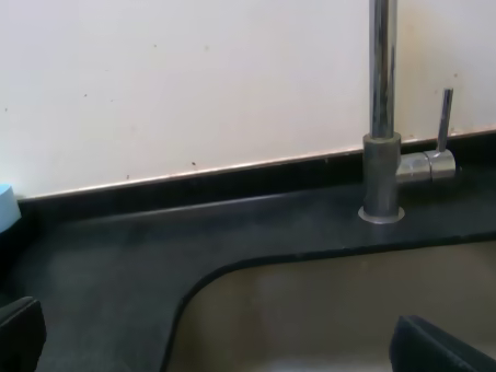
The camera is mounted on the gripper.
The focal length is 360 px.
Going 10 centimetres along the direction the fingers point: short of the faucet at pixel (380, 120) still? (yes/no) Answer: yes
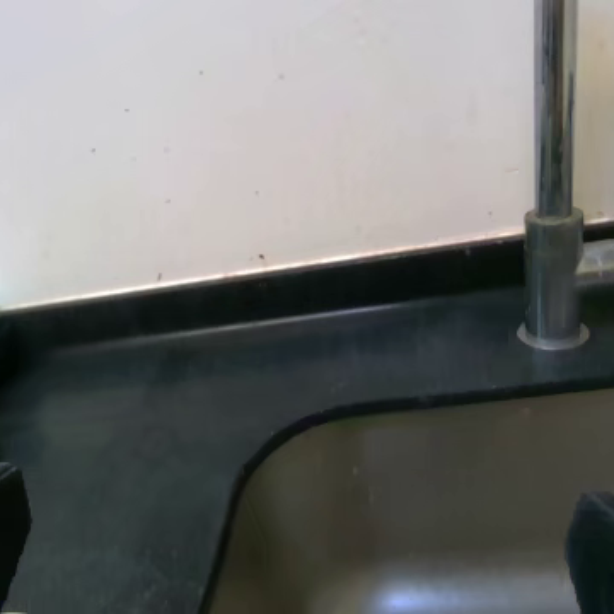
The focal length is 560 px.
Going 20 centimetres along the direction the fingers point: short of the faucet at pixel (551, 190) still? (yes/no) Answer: yes
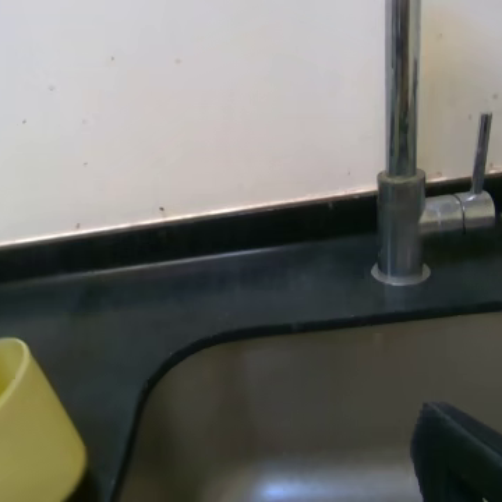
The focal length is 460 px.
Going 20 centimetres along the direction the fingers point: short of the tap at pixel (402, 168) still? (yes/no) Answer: yes
